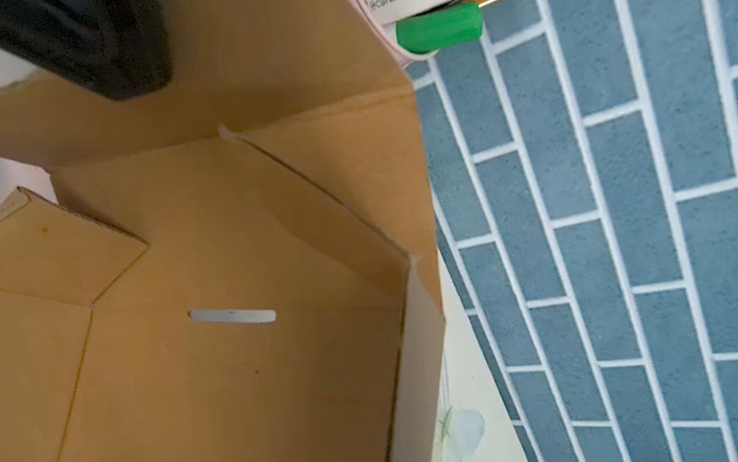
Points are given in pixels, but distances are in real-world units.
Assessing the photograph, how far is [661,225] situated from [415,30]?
0.24 m

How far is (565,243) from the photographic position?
17.07 inches

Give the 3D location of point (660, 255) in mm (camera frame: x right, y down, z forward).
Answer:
(207, 19, 403)

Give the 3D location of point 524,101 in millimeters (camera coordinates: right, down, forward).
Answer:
(107, -81, 401)

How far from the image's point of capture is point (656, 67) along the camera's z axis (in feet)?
1.17

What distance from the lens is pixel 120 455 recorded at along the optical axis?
180 millimetres

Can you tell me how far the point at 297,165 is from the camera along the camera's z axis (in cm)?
14.9

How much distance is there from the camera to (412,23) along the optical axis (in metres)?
0.26

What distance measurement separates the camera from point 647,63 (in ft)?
1.17

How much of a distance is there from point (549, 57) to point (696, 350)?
23.4 centimetres

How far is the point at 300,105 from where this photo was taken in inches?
5.54

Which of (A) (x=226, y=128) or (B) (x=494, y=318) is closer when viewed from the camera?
(A) (x=226, y=128)

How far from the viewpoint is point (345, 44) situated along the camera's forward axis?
0.406ft

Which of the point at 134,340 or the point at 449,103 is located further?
the point at 449,103

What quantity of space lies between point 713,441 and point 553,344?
0.476 feet

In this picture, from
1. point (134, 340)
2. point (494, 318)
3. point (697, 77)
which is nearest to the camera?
point (134, 340)

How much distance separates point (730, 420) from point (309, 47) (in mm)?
466

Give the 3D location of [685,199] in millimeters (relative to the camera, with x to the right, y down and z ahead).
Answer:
(210, -17, 380)

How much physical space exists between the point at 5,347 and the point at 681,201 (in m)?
0.39

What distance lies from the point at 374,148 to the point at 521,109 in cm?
28.8

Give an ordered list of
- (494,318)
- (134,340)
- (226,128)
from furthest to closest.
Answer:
(494,318), (134,340), (226,128)

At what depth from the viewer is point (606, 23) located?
35.8cm
